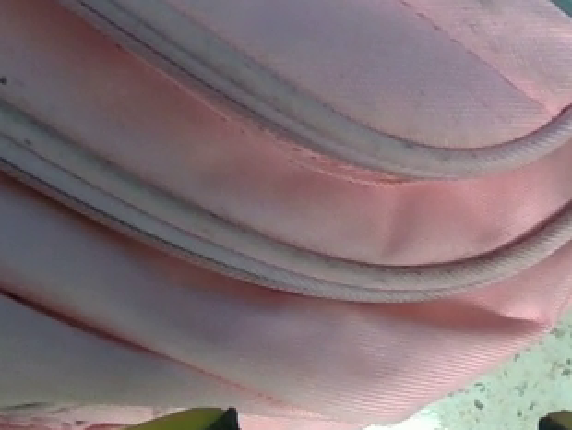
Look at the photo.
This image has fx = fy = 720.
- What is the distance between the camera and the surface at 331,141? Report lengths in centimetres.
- Roughly 12.3 cm
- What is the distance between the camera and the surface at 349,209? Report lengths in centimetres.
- Roughly 13.4 cm
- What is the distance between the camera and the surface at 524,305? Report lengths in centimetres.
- Roughly 15.6 cm
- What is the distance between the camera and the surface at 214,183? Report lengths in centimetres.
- Roughly 12.9 cm
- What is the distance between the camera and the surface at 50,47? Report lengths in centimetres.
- Roughly 12.0 cm
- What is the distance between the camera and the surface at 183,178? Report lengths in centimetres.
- Roughly 12.8 cm
